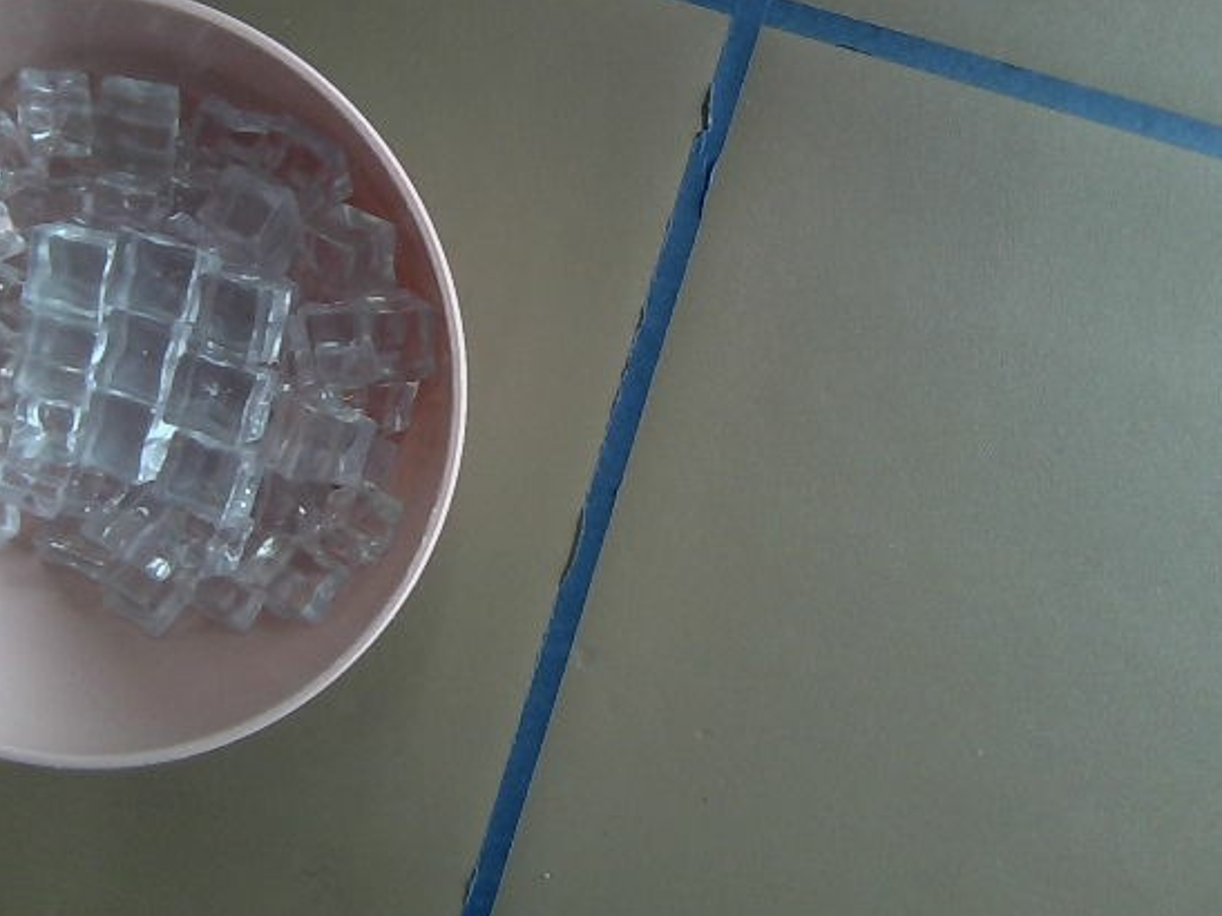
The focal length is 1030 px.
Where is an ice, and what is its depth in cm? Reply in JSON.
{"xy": [54, 97], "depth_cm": 29.8}
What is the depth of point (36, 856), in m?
0.37
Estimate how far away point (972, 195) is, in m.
0.35
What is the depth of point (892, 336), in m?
0.35
